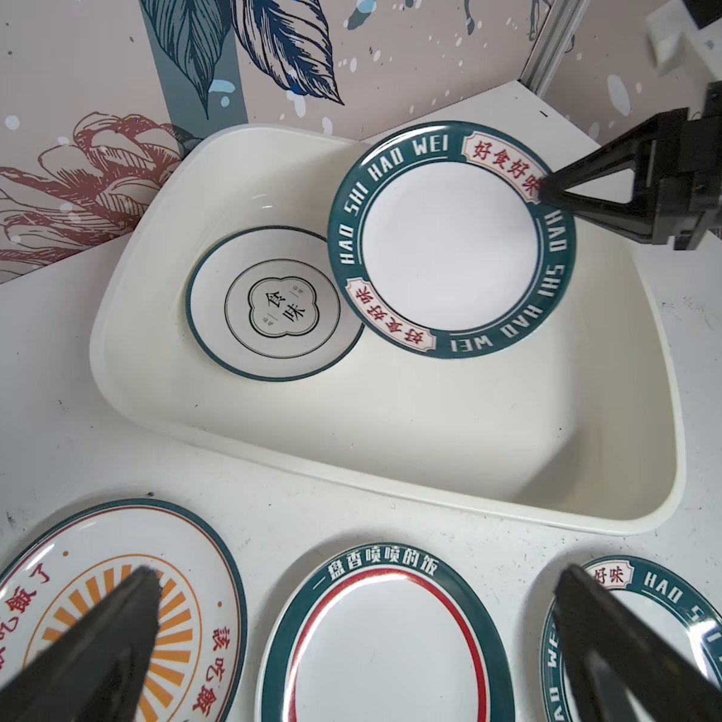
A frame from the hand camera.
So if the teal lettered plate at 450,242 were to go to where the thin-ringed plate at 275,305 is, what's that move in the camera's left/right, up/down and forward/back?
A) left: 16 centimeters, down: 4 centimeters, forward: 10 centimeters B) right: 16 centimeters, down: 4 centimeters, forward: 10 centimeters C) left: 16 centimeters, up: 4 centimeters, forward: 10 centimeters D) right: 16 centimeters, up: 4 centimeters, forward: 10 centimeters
A
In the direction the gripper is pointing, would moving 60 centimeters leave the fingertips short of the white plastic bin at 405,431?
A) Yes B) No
B
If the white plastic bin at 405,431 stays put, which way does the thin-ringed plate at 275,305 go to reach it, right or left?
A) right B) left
A
